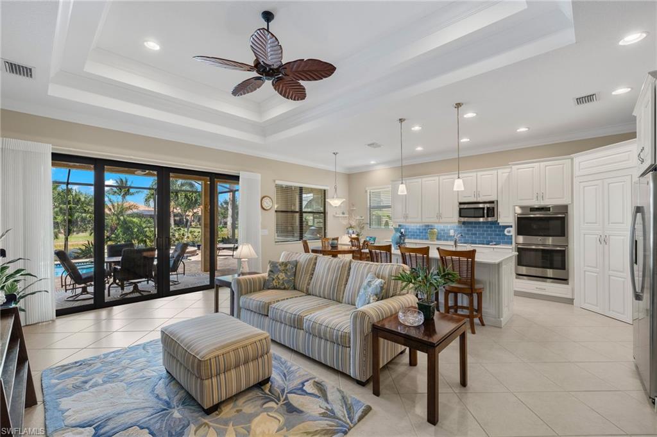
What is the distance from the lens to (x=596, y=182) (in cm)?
420

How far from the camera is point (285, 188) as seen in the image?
689 centimetres

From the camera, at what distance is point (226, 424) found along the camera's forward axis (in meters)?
1.97

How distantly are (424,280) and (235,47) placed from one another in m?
3.16

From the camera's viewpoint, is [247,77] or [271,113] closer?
[247,77]

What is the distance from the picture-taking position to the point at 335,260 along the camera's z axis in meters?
3.57

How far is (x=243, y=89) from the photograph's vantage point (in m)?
3.02

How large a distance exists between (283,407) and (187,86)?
13.8 feet

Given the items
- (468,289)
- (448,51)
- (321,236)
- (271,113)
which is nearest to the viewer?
(448,51)

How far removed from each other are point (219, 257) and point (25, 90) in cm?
358

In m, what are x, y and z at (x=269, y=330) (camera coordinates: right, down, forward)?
(-0.66, 1.25, 3.22)

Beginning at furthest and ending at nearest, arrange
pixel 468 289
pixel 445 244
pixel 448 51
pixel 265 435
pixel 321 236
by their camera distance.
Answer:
pixel 321 236 → pixel 445 244 → pixel 468 289 → pixel 448 51 → pixel 265 435

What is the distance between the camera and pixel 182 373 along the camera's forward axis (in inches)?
88.3

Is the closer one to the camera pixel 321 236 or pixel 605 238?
pixel 605 238

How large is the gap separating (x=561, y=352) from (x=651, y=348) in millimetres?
963

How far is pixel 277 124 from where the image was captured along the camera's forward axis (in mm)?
5113

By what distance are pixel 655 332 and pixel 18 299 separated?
5539 mm

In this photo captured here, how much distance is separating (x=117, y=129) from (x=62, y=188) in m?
1.12

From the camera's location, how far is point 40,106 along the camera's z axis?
370 cm

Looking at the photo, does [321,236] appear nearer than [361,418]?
No

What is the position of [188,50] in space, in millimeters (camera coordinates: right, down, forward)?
(-1593, -1919, 3283)

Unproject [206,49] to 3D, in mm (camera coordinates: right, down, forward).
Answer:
(-1381, -1923, 3266)

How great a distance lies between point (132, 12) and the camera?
8.84ft
